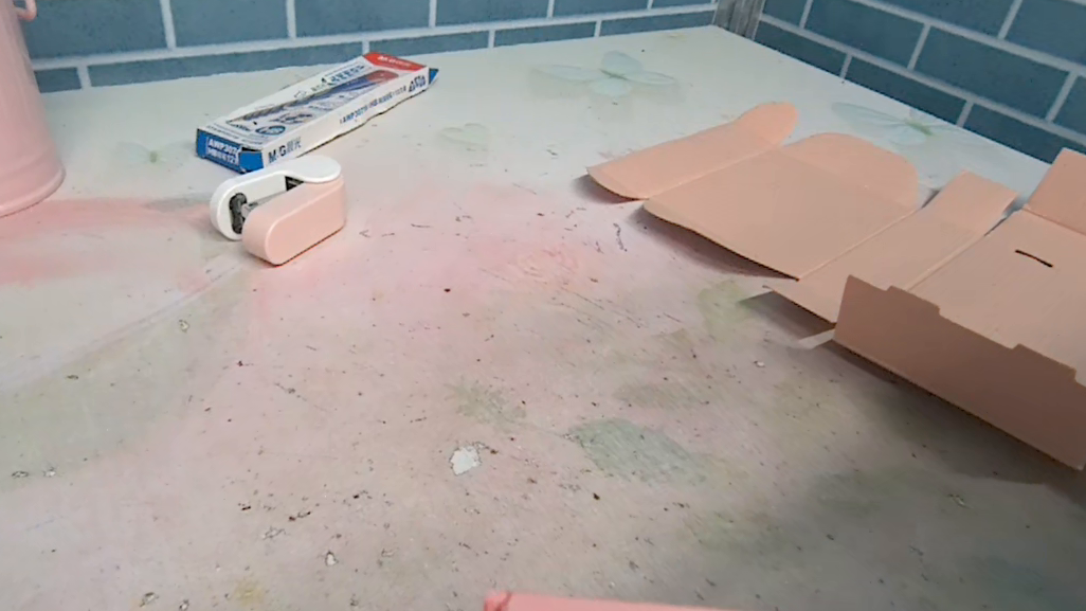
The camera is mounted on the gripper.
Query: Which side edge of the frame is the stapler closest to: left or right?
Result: left
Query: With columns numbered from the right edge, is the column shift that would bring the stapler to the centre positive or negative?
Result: negative
